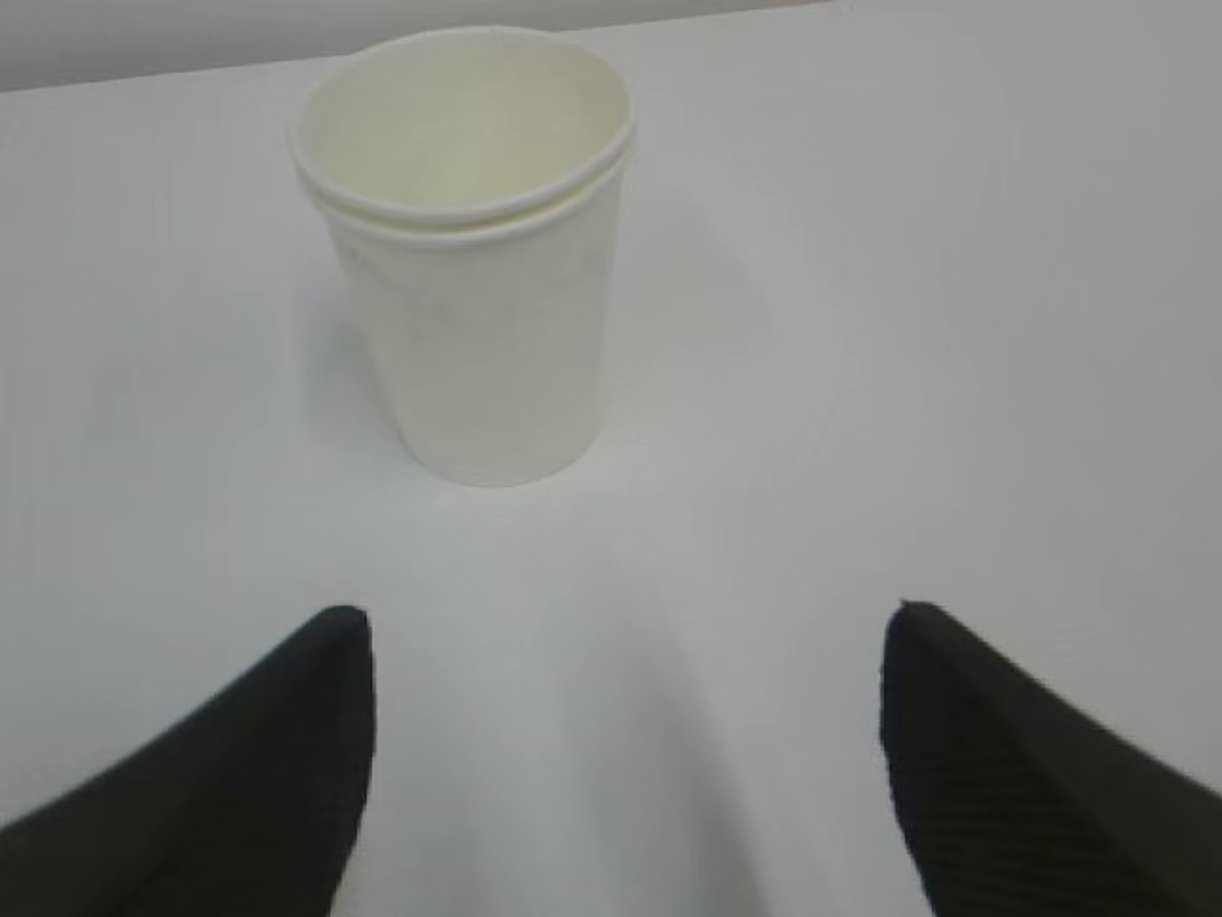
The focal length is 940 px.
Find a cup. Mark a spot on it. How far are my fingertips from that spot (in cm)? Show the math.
Where the fingertips would meet: pixel (632, 704), depth: about 12.0 cm
Cup: pixel (461, 153), depth: about 22.9 cm
Forward = object depth - fingertip depth = 22.9 - 12.0 = 10.9 cm
Right of the fingertips: about -3.9 cm
Down from the fingertips: about -10.2 cm
Straight-line distance = sqrt(forward^2 + right^2 + down^2) = sqrt(10.9^2 + (-3.9)^2 + (-10.2)^2) = 15.4 cm
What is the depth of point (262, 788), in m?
0.088
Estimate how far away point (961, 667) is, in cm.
9.8
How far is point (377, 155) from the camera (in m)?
0.208
